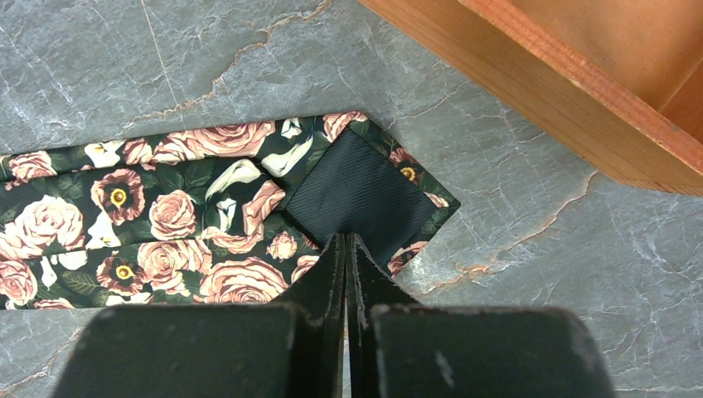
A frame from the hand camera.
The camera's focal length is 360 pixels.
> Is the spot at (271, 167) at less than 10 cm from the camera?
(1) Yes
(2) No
2
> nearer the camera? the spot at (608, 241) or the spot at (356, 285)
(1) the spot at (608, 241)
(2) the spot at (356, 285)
2
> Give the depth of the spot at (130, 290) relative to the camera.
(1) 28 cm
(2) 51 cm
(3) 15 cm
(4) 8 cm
3
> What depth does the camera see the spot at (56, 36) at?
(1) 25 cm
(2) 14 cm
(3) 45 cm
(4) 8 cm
2
